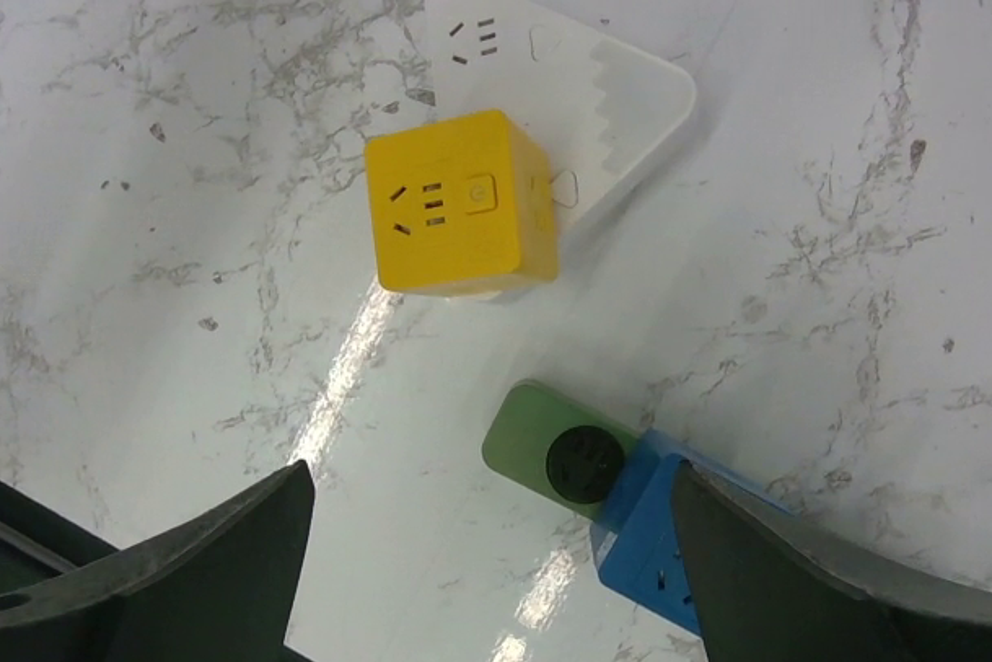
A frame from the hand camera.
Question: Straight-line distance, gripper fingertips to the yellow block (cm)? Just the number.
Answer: 12.8

